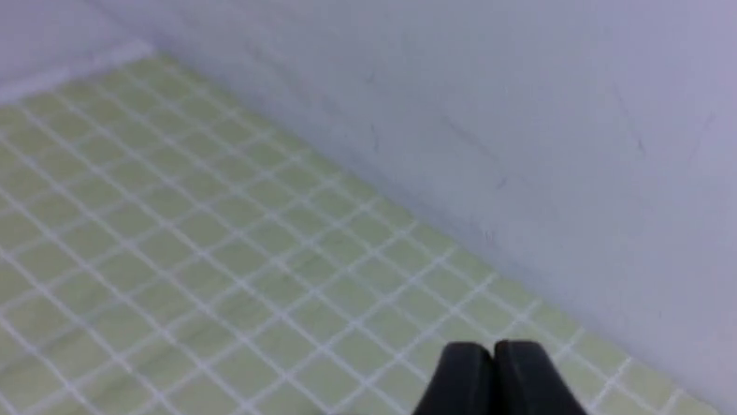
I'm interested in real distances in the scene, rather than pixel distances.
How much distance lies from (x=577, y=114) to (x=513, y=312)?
198 millimetres

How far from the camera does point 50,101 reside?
974mm

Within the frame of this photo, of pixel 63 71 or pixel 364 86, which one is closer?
pixel 364 86

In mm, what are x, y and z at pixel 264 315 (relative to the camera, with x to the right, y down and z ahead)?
(-88, 92, 742)

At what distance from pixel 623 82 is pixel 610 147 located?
6.1 centimetres

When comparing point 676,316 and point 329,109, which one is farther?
point 329,109

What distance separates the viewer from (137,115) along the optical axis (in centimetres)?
97.1

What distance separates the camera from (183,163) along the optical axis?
0.907 meters

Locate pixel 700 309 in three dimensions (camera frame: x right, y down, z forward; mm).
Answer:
(281, 87, 700)

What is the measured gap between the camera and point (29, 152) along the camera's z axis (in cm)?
89.5

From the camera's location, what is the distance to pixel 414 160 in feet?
2.759

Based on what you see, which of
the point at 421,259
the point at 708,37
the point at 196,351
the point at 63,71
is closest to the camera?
the point at 708,37

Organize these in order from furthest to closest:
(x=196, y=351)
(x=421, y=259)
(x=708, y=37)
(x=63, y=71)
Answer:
(x=63, y=71) > (x=421, y=259) > (x=196, y=351) > (x=708, y=37)

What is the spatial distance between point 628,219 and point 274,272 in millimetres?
320

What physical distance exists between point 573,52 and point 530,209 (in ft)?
0.546

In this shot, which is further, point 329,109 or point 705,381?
point 329,109

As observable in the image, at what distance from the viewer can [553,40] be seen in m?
0.669

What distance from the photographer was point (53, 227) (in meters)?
0.808

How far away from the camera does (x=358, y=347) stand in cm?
72.1

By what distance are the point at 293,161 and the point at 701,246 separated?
1.466 feet

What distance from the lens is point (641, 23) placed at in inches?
23.96

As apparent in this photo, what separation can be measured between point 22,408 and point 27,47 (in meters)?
0.558

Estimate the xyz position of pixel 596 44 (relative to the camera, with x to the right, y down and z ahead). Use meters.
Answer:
(0.177, -0.127, 0.643)
